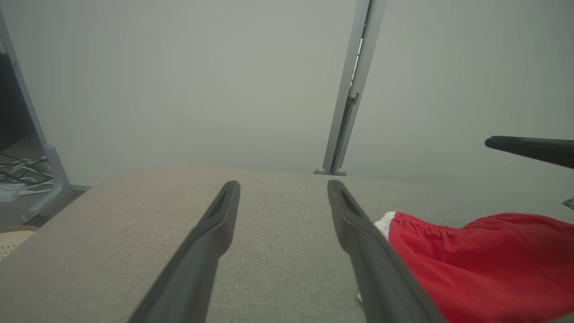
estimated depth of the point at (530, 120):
691 millimetres
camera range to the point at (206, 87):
635 millimetres
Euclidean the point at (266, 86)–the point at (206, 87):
175 millimetres
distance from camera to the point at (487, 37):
584 millimetres
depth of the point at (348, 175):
800 millimetres
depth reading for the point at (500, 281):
218 millimetres
